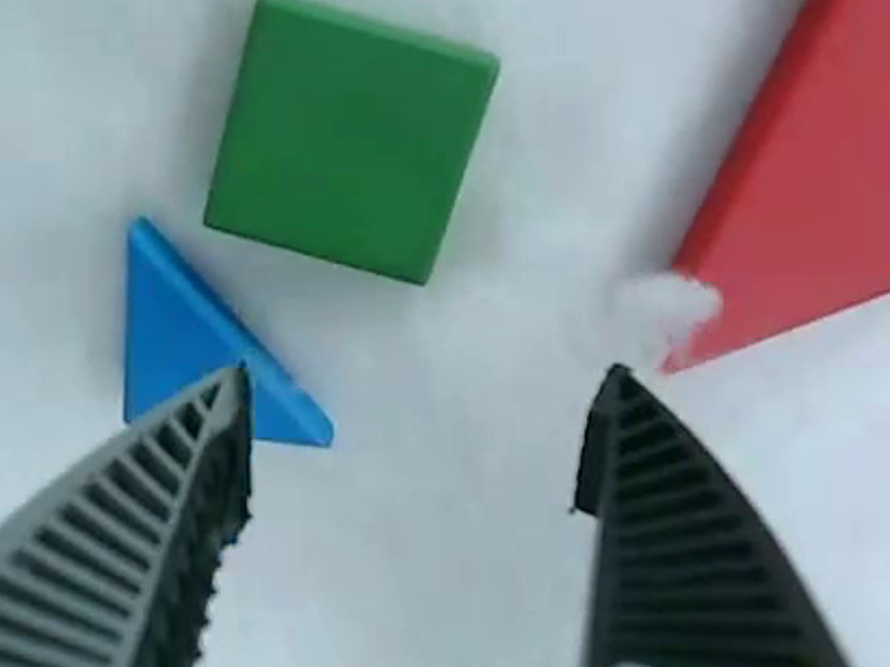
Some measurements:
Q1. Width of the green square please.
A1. 3.5 cm.

